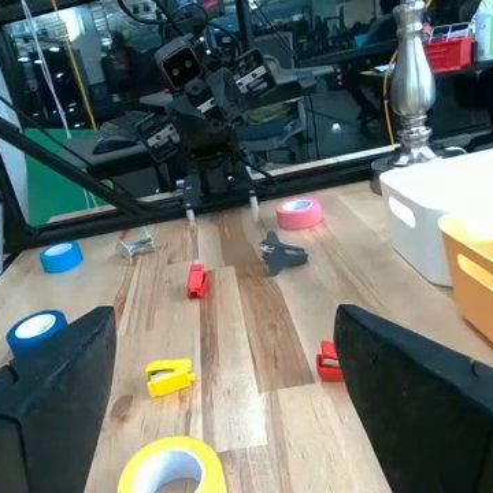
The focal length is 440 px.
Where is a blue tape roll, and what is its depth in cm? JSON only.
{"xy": [40, 326], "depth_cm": 46.0}
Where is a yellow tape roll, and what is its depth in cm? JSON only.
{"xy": [177, 458], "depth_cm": 27.4}
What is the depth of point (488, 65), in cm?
209.8
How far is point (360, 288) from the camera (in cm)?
44.4
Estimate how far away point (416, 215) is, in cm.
41.0
